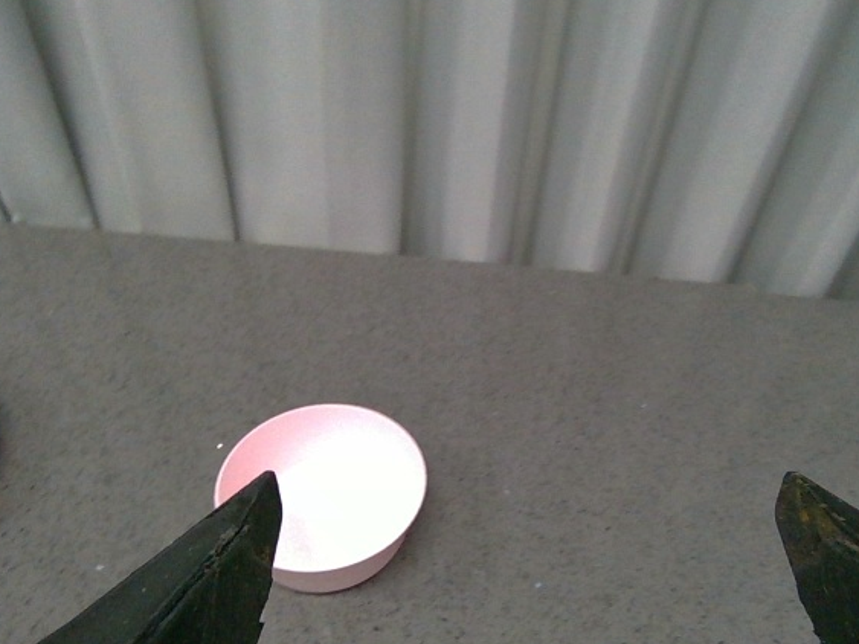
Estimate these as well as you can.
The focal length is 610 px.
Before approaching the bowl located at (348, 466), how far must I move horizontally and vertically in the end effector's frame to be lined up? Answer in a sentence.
The in-plane displacement from the gripper axis to the bowl located at (348, 466) amounts to 3.5 inches left and 8.3 inches down.
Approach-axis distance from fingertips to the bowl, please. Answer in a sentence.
The along-axis distance from the fingertips to the bowl works out to 9.8 inches.
